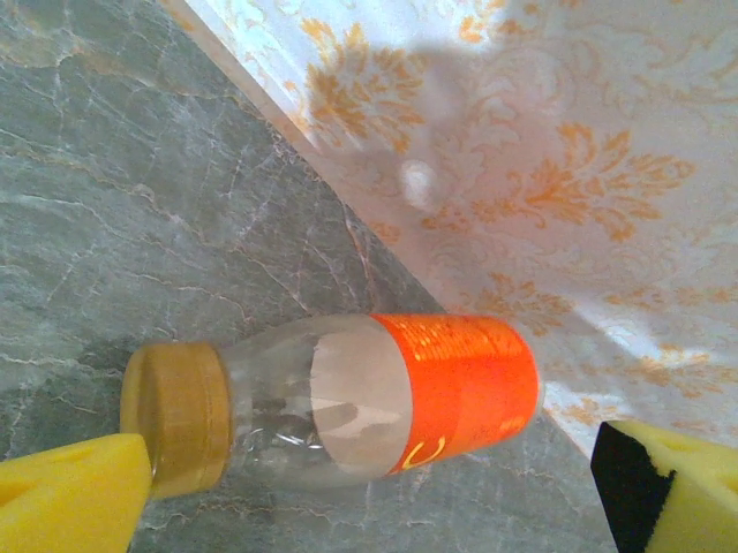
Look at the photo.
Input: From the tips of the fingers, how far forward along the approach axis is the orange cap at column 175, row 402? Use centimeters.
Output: The orange cap at column 175, row 402: 1.5 cm.
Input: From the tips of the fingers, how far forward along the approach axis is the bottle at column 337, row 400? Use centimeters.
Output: The bottle at column 337, row 400: 3.3 cm.
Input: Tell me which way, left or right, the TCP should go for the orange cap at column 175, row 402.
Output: Confirmed: left.
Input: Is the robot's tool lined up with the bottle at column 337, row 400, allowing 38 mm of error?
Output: yes
